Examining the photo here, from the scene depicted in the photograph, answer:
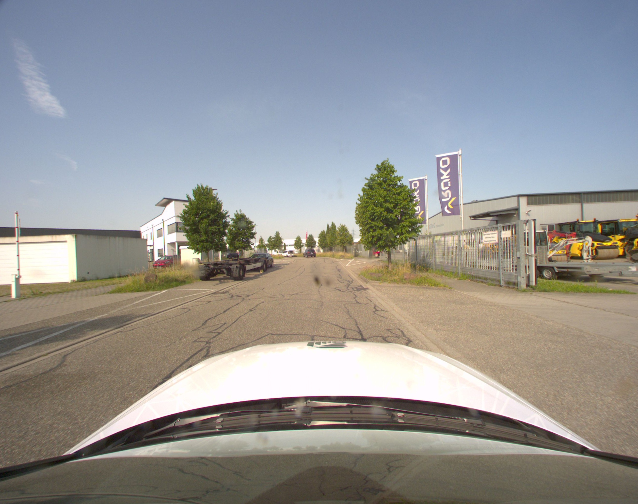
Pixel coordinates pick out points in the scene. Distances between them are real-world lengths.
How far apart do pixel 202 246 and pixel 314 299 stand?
1160 cm

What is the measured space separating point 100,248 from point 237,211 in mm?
10616

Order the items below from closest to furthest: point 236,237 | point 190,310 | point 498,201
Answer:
1. point 190,310
2. point 236,237
3. point 498,201

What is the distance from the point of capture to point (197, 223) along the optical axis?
641 inches

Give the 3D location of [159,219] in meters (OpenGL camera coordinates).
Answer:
(-31.17, 5.82, -45.27)

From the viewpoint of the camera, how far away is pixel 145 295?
381 inches

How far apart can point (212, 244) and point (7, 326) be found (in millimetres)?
11103

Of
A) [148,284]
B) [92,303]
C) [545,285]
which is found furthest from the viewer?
[148,284]

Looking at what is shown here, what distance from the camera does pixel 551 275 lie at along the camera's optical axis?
920cm

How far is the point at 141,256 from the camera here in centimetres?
2048

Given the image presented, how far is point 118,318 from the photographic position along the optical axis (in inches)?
248

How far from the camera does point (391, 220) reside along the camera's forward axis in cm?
1092

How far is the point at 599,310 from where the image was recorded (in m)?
4.86

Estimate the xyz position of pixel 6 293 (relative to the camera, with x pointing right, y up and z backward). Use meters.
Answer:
(-15.01, -2.01, -11.29)

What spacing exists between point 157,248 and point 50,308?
154 ft

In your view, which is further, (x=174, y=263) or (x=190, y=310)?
(x=174, y=263)

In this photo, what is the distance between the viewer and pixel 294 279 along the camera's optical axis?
1322 centimetres

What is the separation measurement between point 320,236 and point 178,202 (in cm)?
2726

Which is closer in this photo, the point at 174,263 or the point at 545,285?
the point at 545,285

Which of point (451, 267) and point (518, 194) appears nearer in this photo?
point (451, 267)

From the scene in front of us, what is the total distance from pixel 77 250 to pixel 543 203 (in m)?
49.6

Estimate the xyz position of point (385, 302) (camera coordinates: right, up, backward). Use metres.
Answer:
(1.83, -1.52, -7.12)

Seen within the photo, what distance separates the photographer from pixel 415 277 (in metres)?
9.54
